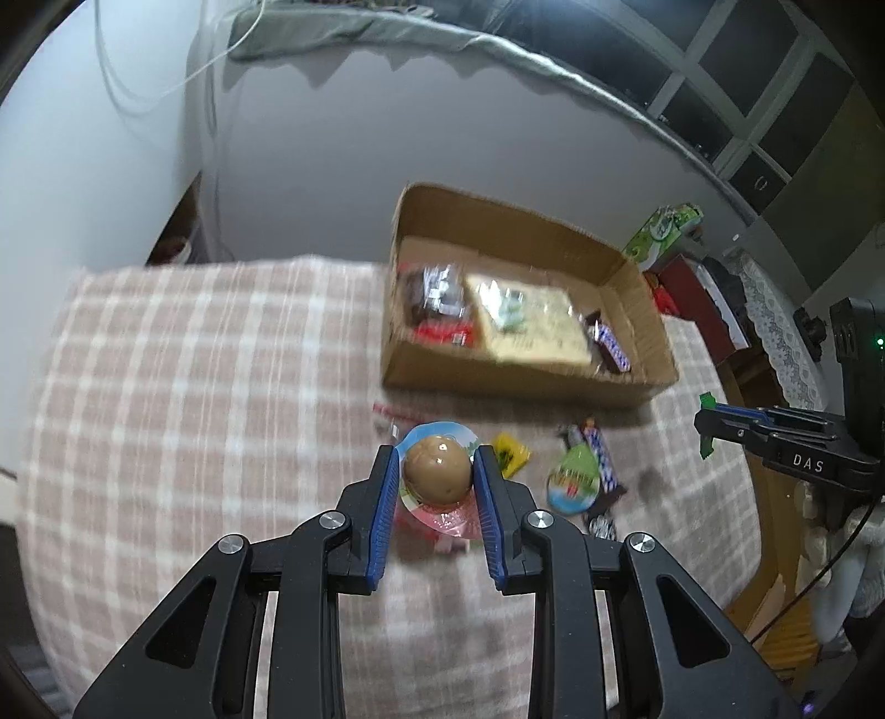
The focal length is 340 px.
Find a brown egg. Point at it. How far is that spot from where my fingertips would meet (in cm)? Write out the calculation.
Where the fingertips would meet: at (435, 456), depth ~ 13.1 cm
Brown egg: at (437, 463), depth ~ 11.8 cm
Ahead = object depth - fingertip depth = 11.8 - 13.1 = -1.3 cm
Right of the fingertips ~ 0.1 cm
Down from the fingertips ~ -0.1 cm
Total distance = sqrt(ahead**2 + right**2 + down**2) = sqrt((-1.3)**2 + 0.1**2 + (-0.1)**2) = 1.3 cm
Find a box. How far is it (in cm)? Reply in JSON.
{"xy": [441, 225], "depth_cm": 30.1}
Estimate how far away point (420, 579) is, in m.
0.179
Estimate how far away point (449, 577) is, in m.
0.185
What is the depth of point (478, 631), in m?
0.169
